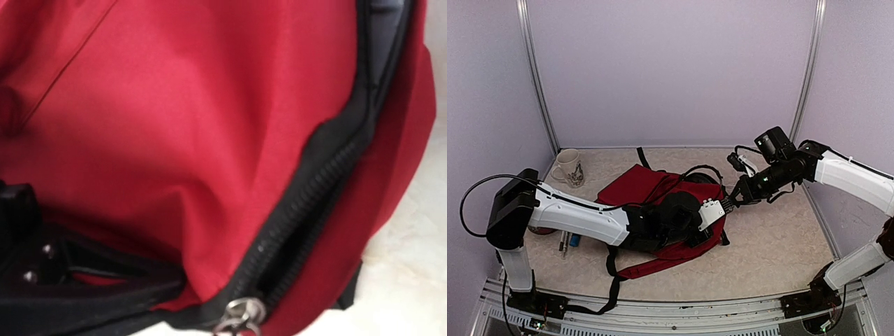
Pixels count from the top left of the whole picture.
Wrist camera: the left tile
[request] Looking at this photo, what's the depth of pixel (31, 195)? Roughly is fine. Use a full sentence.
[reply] The distance between the camera and pixel (31, 195) comes out to 16 cm.
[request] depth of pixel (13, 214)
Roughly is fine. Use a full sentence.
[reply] The depth of pixel (13, 214) is 15 cm.
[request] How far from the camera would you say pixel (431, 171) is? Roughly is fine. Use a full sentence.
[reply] Seen from the camera, pixel (431, 171) lies at a depth of 22 cm.
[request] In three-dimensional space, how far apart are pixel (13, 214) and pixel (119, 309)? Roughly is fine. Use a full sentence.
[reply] The actual distance between pixel (13, 214) and pixel (119, 309) is close to 7 cm.
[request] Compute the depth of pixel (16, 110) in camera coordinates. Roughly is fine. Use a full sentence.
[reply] Pixel (16, 110) sits 24 cm from the camera.
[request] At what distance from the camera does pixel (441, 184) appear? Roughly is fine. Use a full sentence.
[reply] Relative to the camera, pixel (441, 184) sits at a depth of 22 cm.
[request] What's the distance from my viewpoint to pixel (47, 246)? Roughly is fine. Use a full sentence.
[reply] The distance between the camera and pixel (47, 246) comes out to 15 cm.
